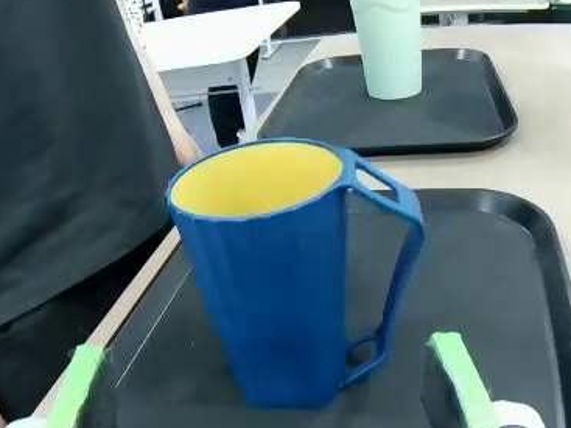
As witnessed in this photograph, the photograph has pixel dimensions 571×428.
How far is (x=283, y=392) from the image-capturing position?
261mm

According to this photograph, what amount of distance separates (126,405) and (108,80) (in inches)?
11.15

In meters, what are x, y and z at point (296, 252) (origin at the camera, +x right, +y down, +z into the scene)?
(0.004, 0.015, 0.217)

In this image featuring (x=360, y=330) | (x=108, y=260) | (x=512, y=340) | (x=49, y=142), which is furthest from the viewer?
(x=108, y=260)

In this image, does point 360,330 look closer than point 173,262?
Yes

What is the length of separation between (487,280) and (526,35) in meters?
0.664

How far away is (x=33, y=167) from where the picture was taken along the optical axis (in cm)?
41.4

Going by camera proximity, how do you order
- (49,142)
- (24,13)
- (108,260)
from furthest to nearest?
1. (108,260)
2. (49,142)
3. (24,13)

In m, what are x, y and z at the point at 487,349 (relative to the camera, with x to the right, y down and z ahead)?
(0.107, 0.072, 0.280)

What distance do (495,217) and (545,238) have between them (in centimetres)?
5.3

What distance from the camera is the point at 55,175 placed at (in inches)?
16.89

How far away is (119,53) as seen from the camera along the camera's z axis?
0.461m

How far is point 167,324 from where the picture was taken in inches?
13.46

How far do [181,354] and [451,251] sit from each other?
0.607 feet

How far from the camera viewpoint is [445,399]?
0.391 feet

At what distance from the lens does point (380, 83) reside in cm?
64.0

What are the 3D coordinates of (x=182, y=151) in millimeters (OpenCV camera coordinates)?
(-109, -66, 591)

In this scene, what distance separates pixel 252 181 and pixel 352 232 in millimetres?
156

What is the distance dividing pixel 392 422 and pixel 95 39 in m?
0.373

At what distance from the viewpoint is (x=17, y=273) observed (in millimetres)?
415

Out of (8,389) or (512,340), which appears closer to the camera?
(512,340)

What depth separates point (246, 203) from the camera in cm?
26.6

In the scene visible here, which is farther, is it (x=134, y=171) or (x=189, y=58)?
(x=189, y=58)
